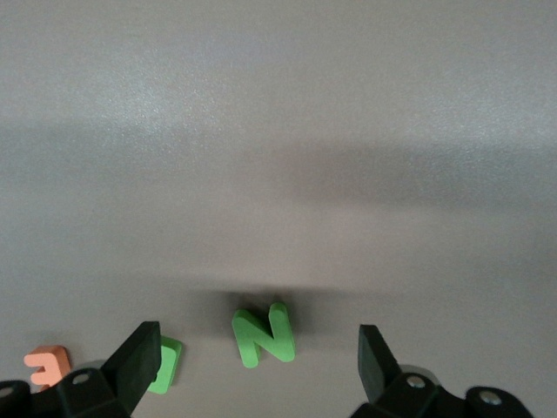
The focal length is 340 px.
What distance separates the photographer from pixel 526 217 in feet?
0.55

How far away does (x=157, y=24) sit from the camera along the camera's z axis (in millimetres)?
160

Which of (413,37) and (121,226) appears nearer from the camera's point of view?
(413,37)

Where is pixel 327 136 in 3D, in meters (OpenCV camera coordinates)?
(0.023, -0.038, 0.166)

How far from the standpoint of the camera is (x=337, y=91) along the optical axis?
0.16 meters

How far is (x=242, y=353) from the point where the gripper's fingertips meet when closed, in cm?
2.8

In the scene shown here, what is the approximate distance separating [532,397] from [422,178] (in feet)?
0.47

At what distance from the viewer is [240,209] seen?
17.6 centimetres

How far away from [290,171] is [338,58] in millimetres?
58

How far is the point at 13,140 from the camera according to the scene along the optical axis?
176mm

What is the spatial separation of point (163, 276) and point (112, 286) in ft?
0.10

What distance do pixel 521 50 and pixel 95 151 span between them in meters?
0.21

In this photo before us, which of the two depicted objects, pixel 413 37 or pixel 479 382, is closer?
pixel 413 37

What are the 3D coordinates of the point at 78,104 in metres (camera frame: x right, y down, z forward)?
(-0.103, -0.055, 0.170)

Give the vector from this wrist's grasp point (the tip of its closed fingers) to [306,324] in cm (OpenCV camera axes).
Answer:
(2.5, 0.0, 2.3)

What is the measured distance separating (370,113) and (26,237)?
0.645 feet

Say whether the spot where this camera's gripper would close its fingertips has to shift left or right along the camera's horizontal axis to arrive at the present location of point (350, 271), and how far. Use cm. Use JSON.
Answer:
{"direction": "right", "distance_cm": 4.7}

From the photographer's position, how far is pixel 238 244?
0.18 meters

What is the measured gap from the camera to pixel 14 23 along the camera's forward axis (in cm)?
16.4

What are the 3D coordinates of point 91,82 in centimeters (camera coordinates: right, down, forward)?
(-9.5, -6.5, 16.7)

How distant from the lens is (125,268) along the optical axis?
187mm

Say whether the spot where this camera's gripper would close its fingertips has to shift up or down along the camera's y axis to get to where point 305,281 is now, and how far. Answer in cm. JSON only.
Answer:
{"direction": "up", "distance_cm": 2.5}

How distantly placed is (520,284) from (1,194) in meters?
0.28

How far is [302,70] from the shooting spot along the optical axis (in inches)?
6.33
